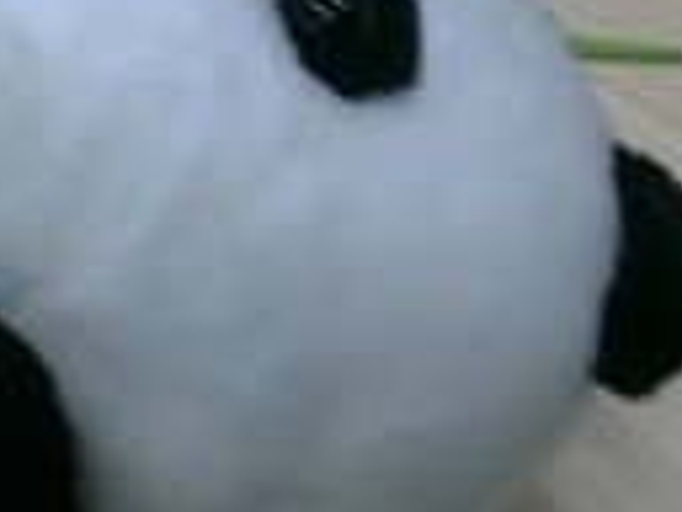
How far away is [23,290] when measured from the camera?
133mm

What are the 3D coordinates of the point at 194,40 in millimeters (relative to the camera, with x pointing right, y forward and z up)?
(-17, 132, 25)

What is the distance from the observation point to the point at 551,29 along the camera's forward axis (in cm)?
17.0

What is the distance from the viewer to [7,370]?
0.131 meters

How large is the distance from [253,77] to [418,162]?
2.3cm

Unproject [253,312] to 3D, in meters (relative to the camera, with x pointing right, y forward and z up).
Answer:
(-0.010, 0.132, -0.006)

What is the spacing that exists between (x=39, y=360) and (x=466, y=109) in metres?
0.062

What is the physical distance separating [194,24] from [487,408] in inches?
2.32

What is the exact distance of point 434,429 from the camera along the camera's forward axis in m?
0.143

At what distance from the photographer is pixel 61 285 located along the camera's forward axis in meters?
0.132

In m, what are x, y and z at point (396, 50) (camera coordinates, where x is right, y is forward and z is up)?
(0.007, 0.147, 0.026)

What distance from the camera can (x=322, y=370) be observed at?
0.136 m

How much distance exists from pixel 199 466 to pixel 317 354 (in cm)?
1.9

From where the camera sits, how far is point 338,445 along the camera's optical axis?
0.139 m

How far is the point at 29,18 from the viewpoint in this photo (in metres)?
0.132

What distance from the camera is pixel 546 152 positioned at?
15.5 cm
